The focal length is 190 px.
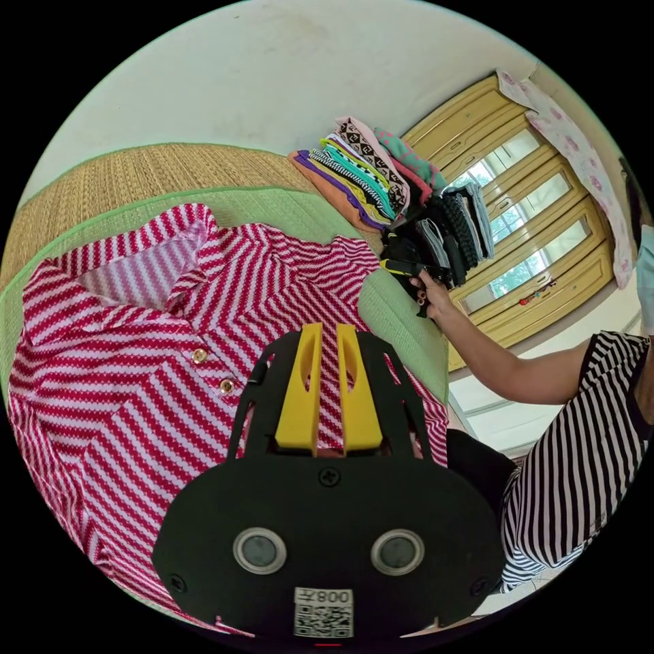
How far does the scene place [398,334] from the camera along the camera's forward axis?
39.1cm

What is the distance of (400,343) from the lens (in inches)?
14.97

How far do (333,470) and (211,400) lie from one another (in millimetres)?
145

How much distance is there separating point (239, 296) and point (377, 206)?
50.1 cm

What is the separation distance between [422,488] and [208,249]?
10.38 inches

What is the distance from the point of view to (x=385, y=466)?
49 millimetres

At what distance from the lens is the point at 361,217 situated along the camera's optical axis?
50.3 cm

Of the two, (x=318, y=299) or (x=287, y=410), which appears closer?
(x=287, y=410)

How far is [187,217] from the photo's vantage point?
0.554 ft

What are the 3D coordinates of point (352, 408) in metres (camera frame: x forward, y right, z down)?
(0.074, 0.009, 0.030)

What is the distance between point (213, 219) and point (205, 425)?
0.222 meters

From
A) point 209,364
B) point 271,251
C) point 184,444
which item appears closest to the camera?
point 184,444

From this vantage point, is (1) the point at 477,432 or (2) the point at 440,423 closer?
(2) the point at 440,423

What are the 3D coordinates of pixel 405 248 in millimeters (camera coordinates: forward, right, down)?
(655, 283, -324)

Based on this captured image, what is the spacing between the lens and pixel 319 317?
0.891 feet

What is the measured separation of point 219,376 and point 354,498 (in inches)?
6.23

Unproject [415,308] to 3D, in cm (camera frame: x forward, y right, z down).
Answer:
(52.4, 24.7, -7.2)

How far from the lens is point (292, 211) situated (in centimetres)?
36.1

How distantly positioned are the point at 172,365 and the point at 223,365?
0.162 ft

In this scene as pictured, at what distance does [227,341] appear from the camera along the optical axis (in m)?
0.176

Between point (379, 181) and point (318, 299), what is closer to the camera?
point (318, 299)

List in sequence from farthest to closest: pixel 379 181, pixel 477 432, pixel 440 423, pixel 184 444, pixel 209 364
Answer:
pixel 477 432, pixel 379 181, pixel 440 423, pixel 209 364, pixel 184 444

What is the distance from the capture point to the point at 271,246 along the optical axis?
0.847 ft
